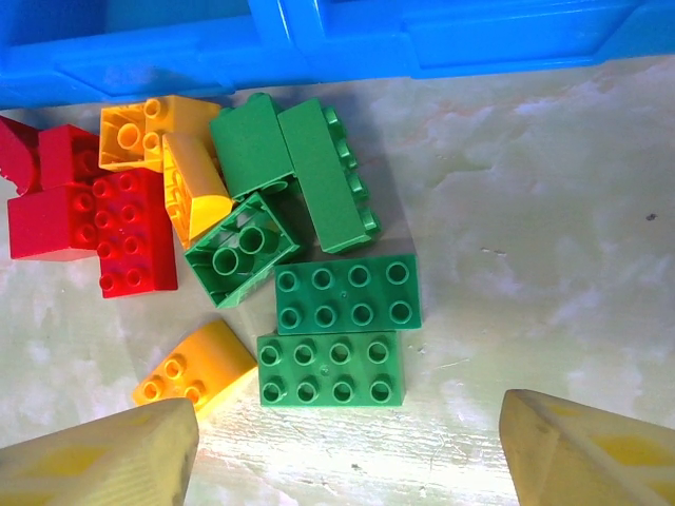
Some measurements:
<question>Hey, quick one: is the small green brick seen at (369,294) or the orange lego seen at (197,200) farther from the gripper's fingertips?</question>
<answer>The orange lego</answer>
<question>Looking at this image, is the orange lego seen at (197,200) placed to the right or the left of the green lego seen at (335,369)?</question>
<answer>Left</answer>
<question>Taking the green lego seen at (335,369) as the starting point, is the orange lego seen at (197,200) up or down in the frame?</question>
<answer>Up</answer>
